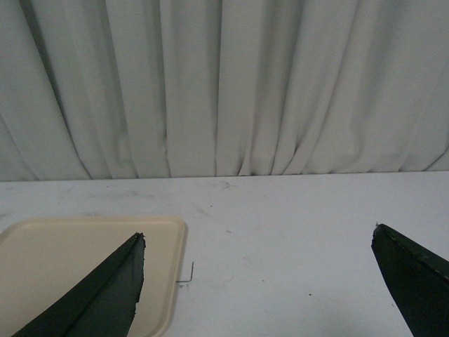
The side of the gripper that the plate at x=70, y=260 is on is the left.
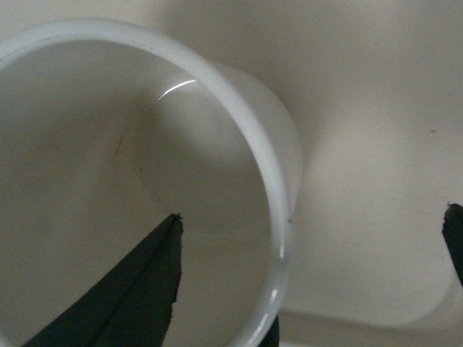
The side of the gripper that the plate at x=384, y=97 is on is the right.
